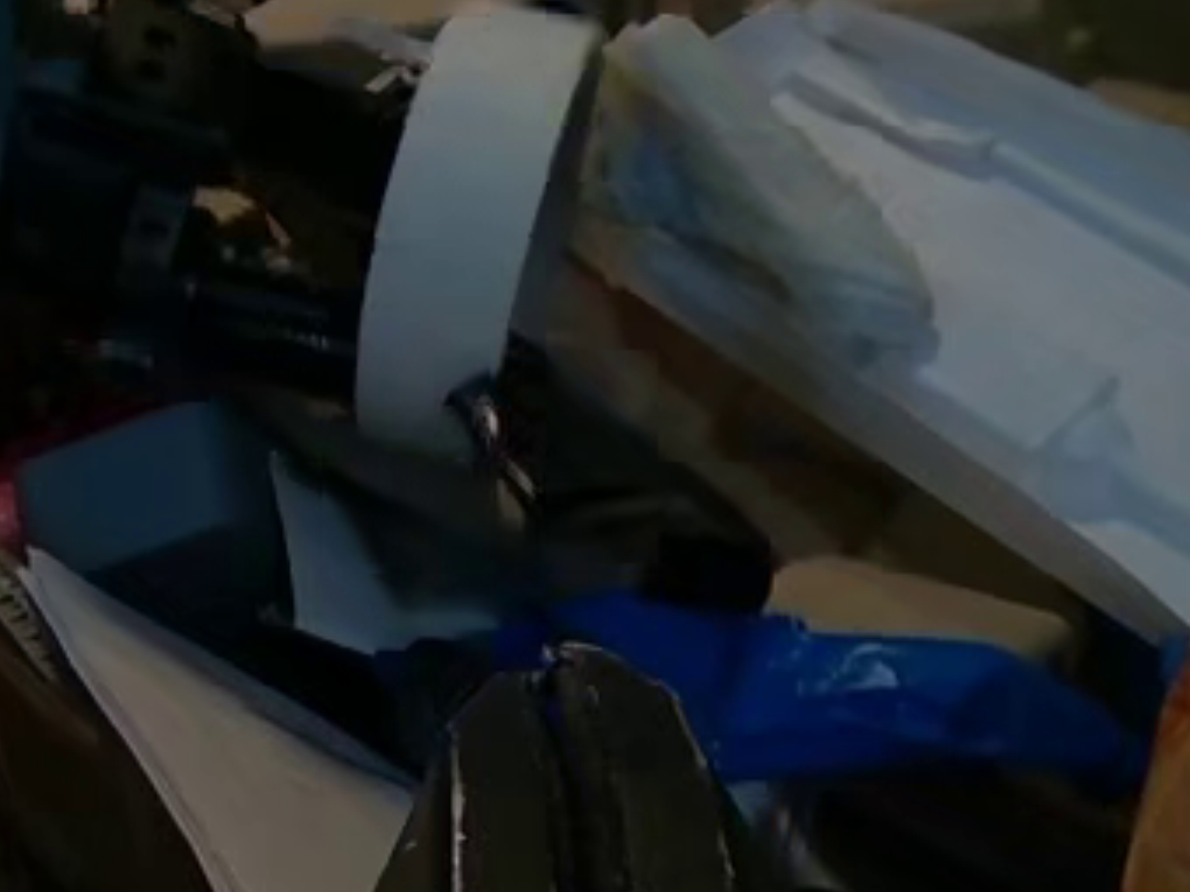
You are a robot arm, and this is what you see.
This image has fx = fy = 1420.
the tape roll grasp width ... 31 mm
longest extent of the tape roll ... 74 mm
